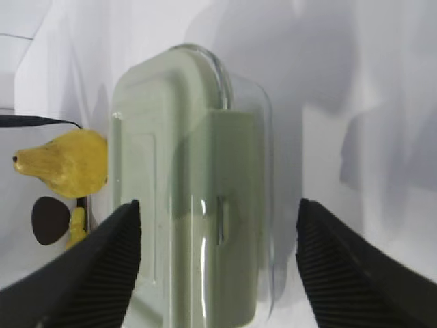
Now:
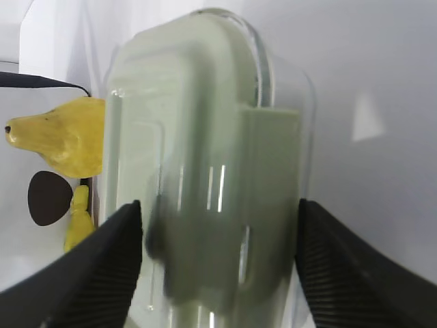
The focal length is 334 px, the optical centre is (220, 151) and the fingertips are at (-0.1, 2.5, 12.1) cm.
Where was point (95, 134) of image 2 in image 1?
[87, 158]
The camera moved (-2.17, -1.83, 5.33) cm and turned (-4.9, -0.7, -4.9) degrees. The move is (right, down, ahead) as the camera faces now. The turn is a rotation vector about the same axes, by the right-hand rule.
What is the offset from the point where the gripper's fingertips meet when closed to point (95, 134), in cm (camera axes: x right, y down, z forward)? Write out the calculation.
Same point in image 1: (87, 158)
Lens distortion: small
With the camera's turn undone = (87, 158) rotated by (4.9, 0.7, 4.9) degrees = (92, 118)
Parallax in y = 118 - 134 = -16 px
Pixels from centre = 118 - 151 = -33 px
Depth = (focal length × move down - pixels from centre × move ahead) / parallax = (334 × (-1.83) - (-33) × 5.33) / (-16) = (-611.22 - (-175.89)) / (-16) = -435.33 / (-16) = 27.2 cm
Right of the camera = (x - centre x) × depth / focal length = (95 - 220) × 27.2 / 334 = -10.2 cm
Down from the camera = (y - centre y) × depth / focal length = (134 - 151) × 27.2 / 334 = -1.4 cm
From the fingertips = (right, down, depth) - fingertips = (-10.2, -1.4, 27.2) - (-0.1, 2.5, 12.1) = (-10.1, -3.9, 15.1) cm
Between the fingers? no
